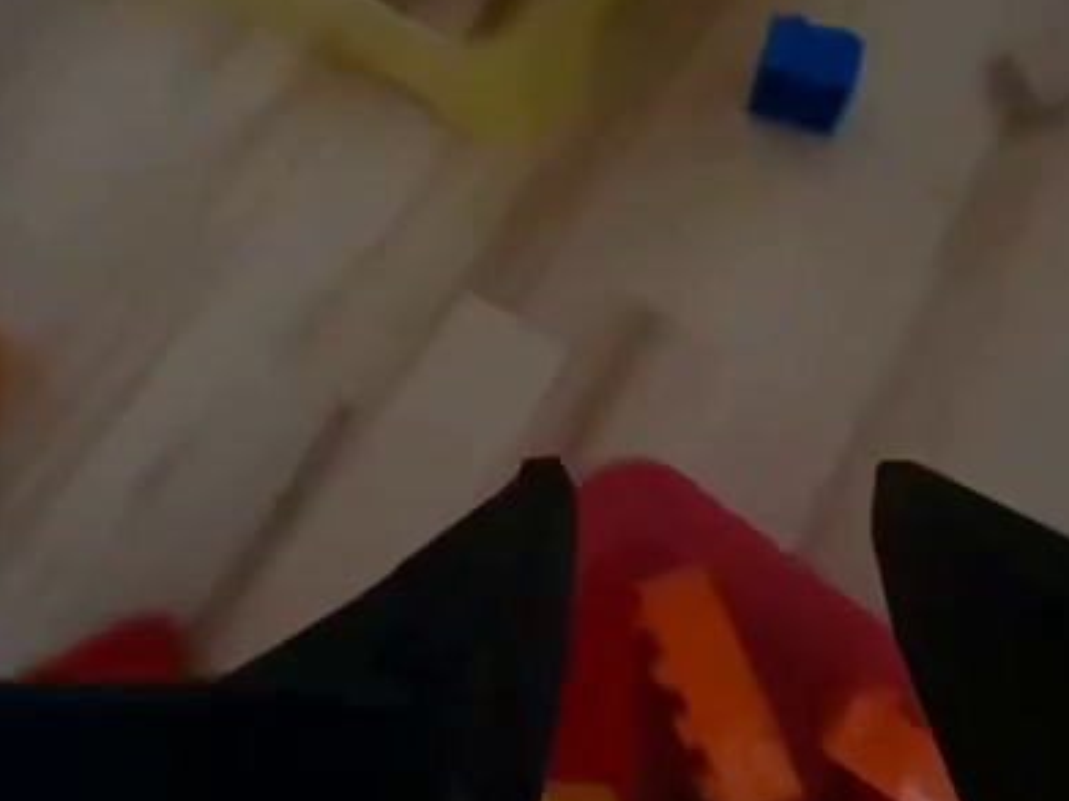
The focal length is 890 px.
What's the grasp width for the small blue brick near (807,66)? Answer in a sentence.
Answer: For the small blue brick near (807,66), the width is 31 millimeters.
